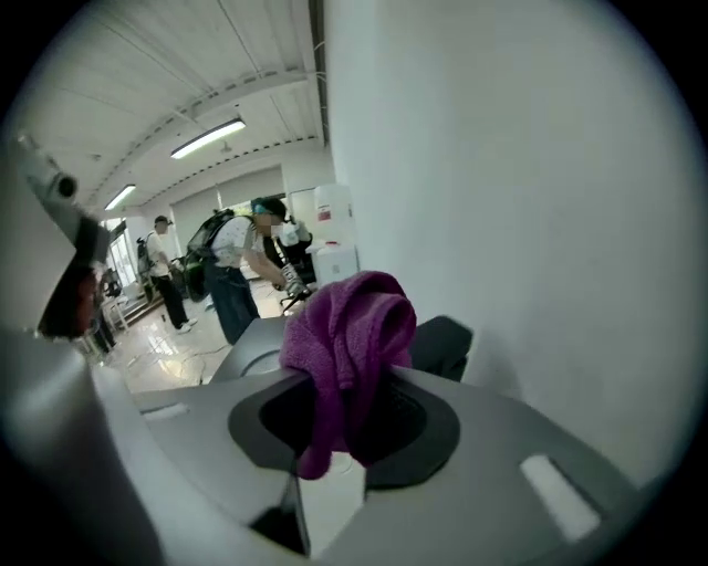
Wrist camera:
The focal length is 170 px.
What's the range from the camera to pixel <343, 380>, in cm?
7.5 centimetres.
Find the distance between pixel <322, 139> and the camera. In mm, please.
2603 millimetres.
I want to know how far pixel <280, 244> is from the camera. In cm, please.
216.9 centimetres.
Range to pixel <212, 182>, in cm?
286.9 centimetres.
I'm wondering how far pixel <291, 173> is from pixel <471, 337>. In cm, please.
397.7 centimetres.
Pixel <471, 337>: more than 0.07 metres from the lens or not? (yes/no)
Yes.
